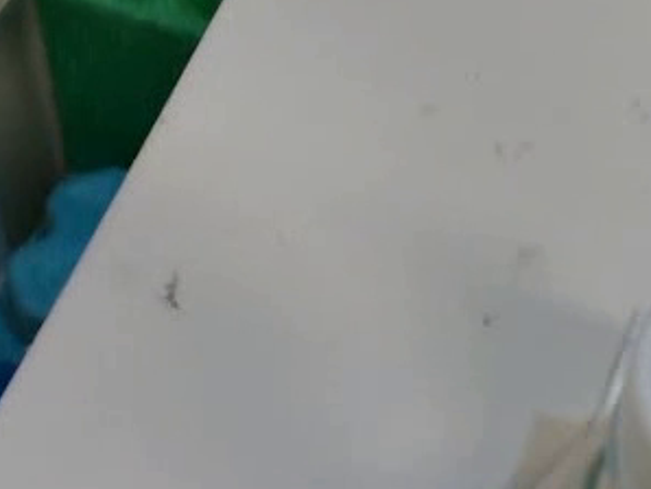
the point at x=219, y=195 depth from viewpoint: 55 cm
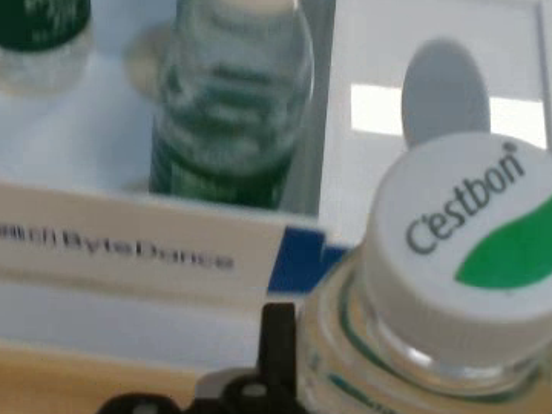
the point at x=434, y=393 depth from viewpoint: 16 cm
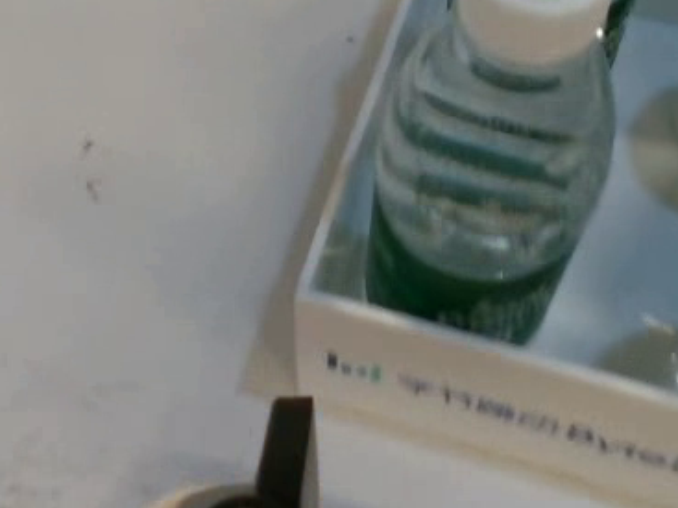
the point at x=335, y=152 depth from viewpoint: 42 cm
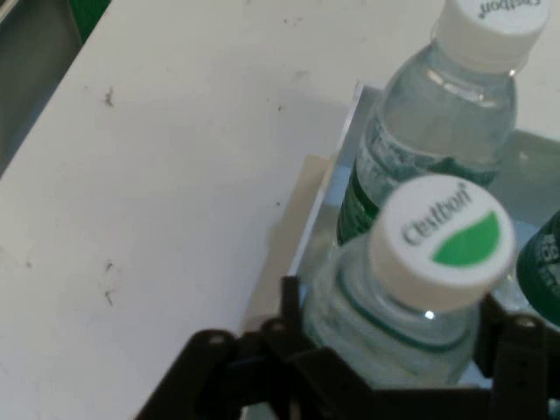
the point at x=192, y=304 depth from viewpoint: 31 cm
